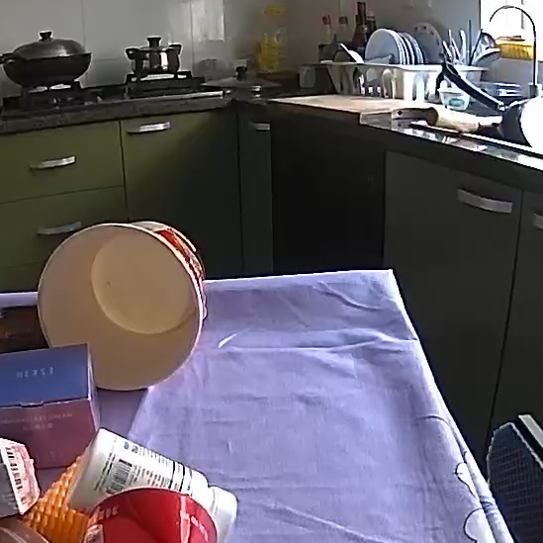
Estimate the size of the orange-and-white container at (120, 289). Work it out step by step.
Actual size ≈ 13.2 cm
Edges: (119, 222), (124, 388)
Apparent size = √((124 - 119)² + (388 - 222)²) = 166 px
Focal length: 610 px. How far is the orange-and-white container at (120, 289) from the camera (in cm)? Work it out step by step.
Distance = focal length · actual size / apparent size = 610 · 13.2 / 166 = 48.5 cm
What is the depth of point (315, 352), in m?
0.523
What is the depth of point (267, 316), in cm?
57.9
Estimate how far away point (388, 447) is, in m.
0.396
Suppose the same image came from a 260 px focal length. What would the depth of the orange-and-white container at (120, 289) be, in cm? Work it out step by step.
Distance = focal length · actual size / apparent size = 260 · 13.2 / 166 = 20.7 cm
